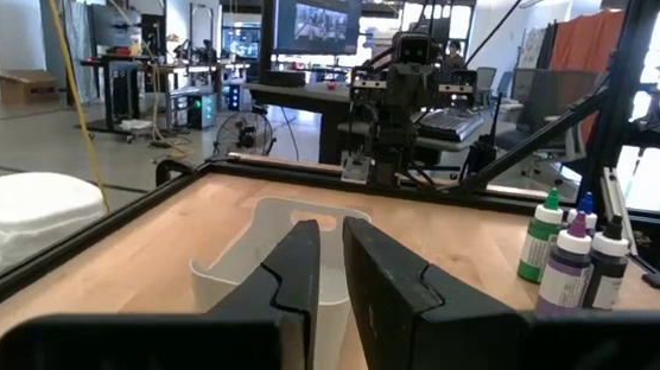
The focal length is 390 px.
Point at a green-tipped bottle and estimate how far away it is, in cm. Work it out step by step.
Location: (543, 231)
Edges: (524, 278), (557, 192)
Apparent size = √((557 − 524)² + (278 − 192)²) = 92 px
True size ≈ 11.7 cm
Depth = focal length × true size / apparent size = 390 × 11.7 / 92 = 49.6 cm
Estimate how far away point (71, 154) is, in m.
3.585
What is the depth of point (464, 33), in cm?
459.4
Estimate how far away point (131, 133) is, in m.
4.335
